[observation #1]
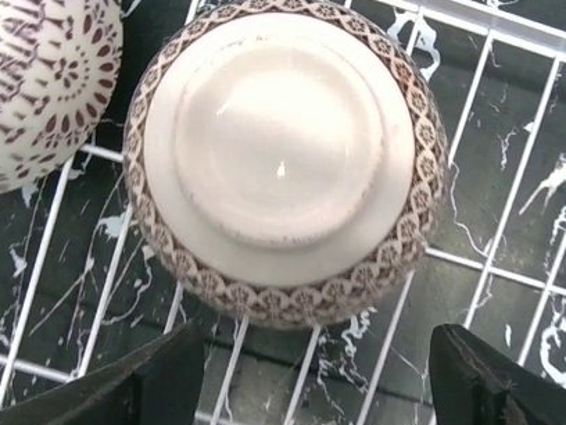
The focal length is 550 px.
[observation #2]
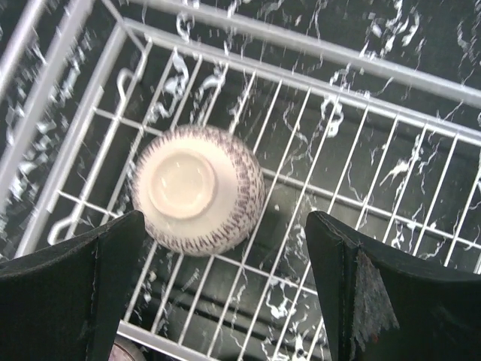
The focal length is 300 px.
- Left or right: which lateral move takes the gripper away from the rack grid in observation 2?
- Right.
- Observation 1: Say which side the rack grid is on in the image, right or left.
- Right.
